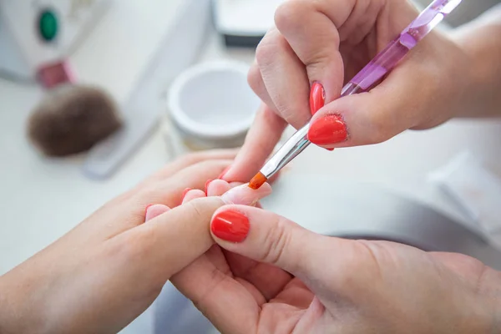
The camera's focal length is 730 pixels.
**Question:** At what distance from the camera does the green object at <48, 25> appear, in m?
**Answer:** Approximately 0.417 m.

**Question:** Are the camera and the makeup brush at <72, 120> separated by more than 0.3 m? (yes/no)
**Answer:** Yes.

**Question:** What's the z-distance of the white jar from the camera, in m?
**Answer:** Approximately 0.399 m.

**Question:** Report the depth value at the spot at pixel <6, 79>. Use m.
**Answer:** Approximately 0.432 m.

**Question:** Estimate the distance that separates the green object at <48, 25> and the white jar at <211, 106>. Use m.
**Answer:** Approximately 0.106 m.

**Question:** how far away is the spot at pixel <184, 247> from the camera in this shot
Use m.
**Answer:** Approximately 0.302 m.

